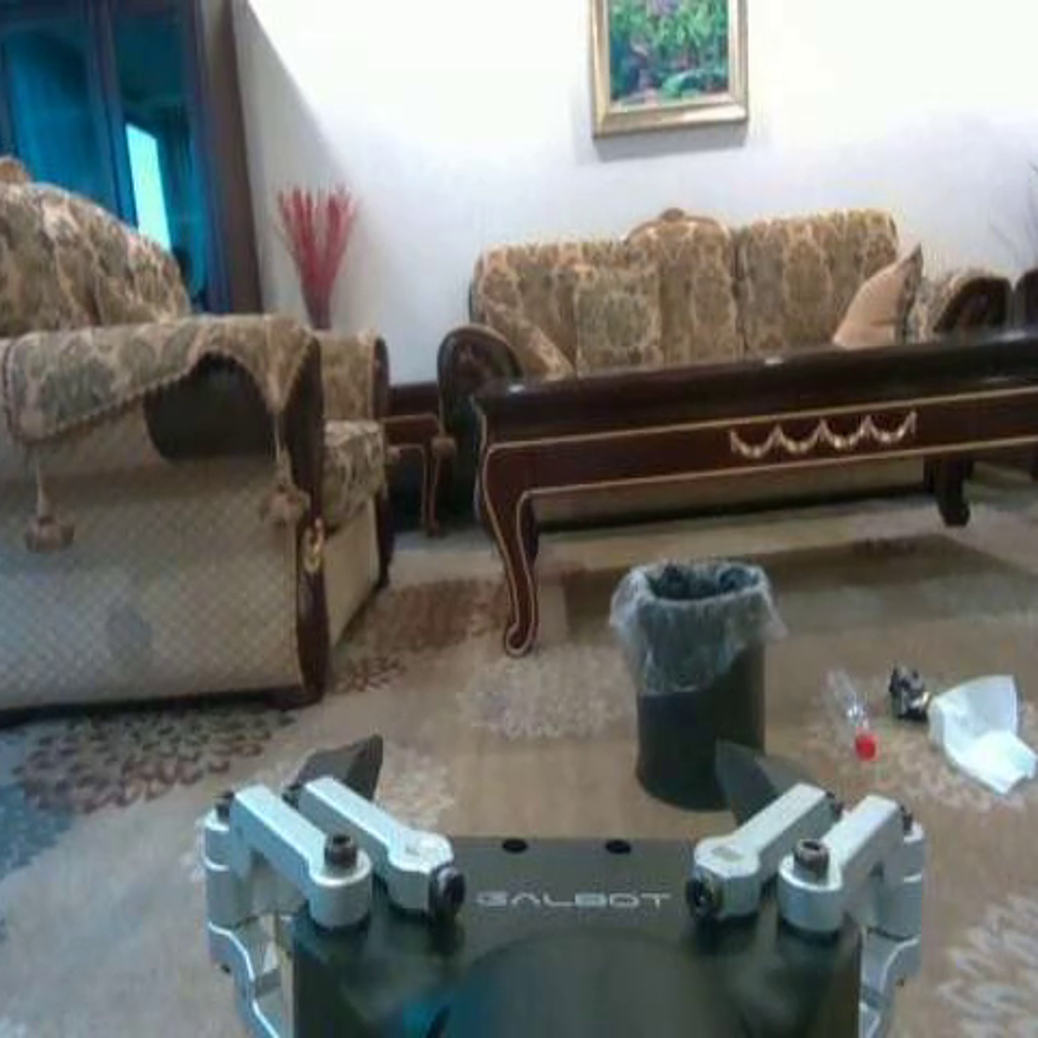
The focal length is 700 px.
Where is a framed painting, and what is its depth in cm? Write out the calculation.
Location: (667, 61)
Endpoints: (591, 70), (747, 70)
Apparent size = 747 - 591 = 156 px
Physical size ≈ 77.4 cm
Distance from the camera = focal length · physical size / apparent size = 700 · 77.4 / 156 = 347.3 cm
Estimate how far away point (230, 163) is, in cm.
339.6
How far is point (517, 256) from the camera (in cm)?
334.4
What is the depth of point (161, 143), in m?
3.284
